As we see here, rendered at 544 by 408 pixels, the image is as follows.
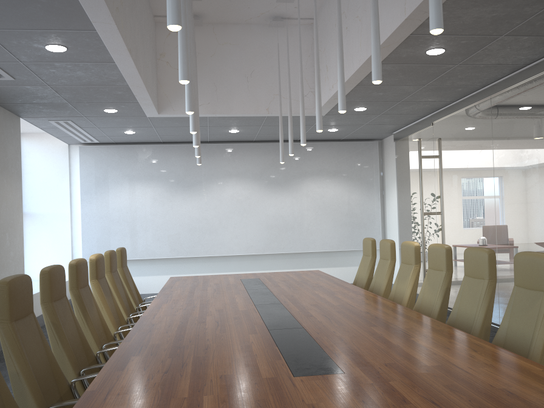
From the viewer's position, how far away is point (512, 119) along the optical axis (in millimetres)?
7057

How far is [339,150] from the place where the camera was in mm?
12229

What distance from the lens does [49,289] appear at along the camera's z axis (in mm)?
3943

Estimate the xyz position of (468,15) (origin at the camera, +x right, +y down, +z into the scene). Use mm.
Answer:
(1793, -1720, 4916)

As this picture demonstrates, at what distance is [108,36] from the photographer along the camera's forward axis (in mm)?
5175

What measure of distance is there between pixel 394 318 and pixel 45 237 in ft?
30.9

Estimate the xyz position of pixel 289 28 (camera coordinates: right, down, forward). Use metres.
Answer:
(0.30, -2.95, 9.14)

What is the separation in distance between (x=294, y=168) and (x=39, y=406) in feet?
30.9

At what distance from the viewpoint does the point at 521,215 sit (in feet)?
22.6

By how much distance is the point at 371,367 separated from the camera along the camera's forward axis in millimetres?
2812

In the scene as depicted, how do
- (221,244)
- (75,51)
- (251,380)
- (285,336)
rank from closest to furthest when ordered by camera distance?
(251,380) → (285,336) → (75,51) → (221,244)

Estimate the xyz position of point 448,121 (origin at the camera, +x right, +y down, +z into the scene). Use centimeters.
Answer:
(295, -138, 893)

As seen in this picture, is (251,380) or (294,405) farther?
(251,380)

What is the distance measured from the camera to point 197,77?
29.3ft

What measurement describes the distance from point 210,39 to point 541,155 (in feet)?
17.8

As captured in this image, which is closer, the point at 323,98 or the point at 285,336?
the point at 285,336

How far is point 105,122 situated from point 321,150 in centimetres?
488

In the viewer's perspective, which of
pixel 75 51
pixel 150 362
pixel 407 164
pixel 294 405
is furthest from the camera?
pixel 407 164

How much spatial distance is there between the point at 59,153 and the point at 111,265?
20.5ft

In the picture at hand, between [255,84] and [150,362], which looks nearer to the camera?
[150,362]

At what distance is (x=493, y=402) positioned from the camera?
7.28 feet

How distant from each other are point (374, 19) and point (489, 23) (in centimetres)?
198

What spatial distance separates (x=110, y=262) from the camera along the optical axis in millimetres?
6324
